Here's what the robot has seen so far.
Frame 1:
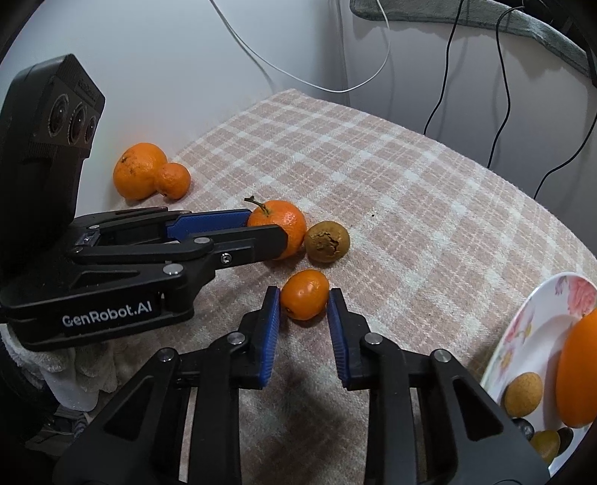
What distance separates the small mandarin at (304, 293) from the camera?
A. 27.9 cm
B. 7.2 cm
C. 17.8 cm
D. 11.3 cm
D.
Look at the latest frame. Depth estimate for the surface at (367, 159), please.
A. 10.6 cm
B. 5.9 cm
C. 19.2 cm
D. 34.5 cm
C.
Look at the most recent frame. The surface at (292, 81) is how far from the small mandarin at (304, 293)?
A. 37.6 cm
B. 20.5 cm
A.
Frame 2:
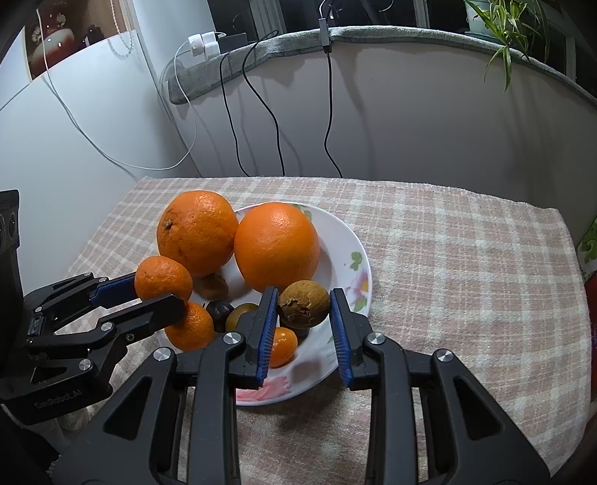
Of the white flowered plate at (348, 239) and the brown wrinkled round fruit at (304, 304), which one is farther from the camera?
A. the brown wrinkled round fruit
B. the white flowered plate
B.
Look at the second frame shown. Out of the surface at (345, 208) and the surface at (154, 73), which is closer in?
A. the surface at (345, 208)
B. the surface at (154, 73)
A.
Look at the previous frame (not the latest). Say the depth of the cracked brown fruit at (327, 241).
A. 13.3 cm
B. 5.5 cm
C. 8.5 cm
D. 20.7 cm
A.
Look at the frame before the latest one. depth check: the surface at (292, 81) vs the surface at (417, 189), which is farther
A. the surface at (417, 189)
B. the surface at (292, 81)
B.
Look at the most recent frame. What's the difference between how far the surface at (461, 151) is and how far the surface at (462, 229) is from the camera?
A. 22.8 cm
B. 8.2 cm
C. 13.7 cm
C.
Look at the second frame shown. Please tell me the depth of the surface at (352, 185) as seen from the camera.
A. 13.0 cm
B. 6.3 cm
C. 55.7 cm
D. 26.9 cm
D.
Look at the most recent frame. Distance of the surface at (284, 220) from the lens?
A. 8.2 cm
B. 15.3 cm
B.
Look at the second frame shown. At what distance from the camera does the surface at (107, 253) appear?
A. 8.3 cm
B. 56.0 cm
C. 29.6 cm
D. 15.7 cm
C.
